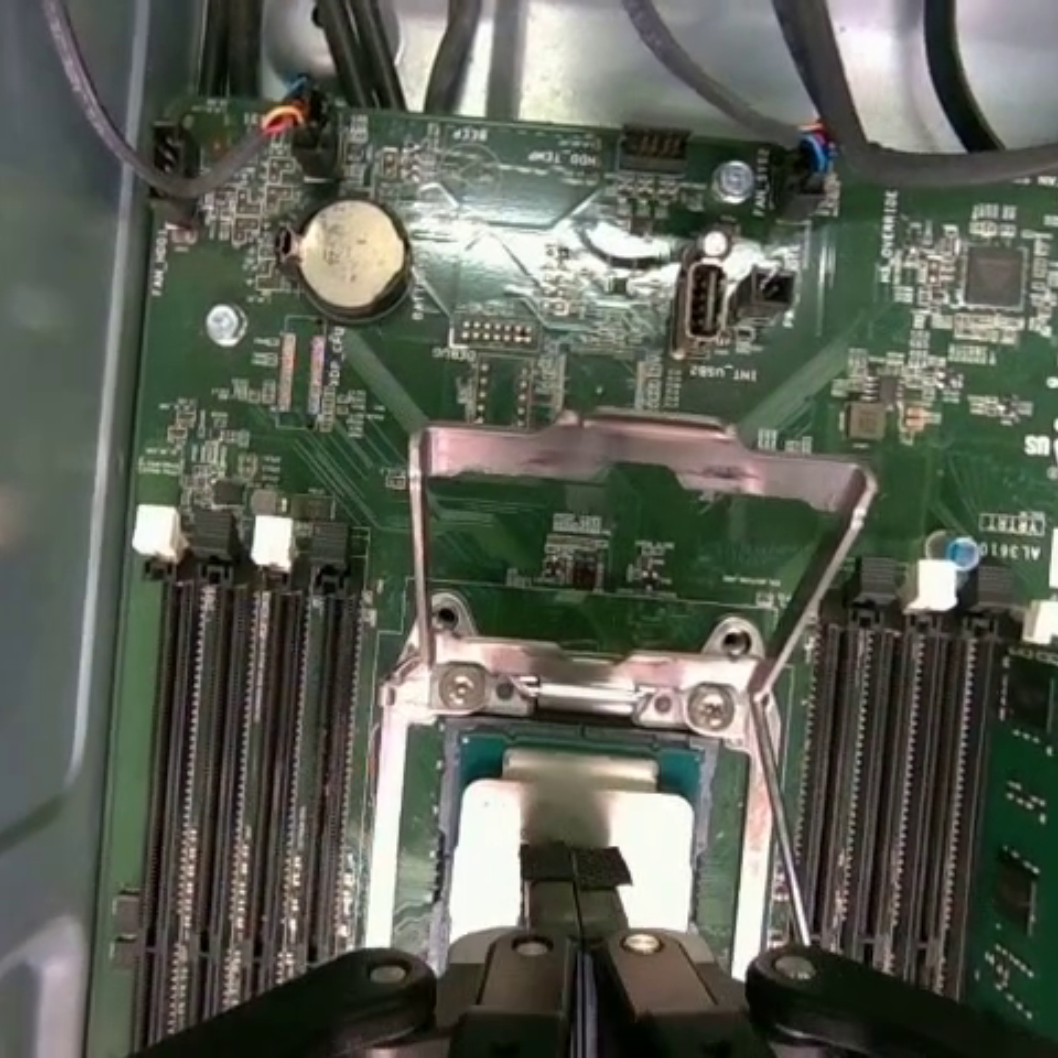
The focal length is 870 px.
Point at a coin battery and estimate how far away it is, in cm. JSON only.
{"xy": [355, 252], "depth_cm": 16.1}
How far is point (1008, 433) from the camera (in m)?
0.167
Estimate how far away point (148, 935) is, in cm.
16.5
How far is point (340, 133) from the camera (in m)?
0.167
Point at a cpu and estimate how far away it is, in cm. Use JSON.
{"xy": [576, 790], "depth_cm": 16.0}
